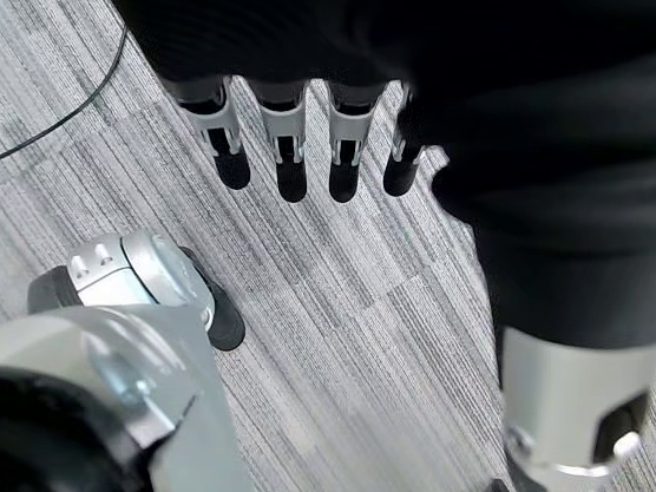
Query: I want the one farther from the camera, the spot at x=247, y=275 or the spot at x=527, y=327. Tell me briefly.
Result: The spot at x=247, y=275.
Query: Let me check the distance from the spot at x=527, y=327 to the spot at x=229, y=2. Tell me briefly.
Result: About 3.0 in apart.
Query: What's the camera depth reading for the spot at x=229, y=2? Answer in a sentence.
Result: It's 2.5 in away.
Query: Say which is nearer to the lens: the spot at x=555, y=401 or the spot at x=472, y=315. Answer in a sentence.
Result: That's the spot at x=555, y=401.
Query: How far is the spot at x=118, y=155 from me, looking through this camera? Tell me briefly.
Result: 21.5 in or so.
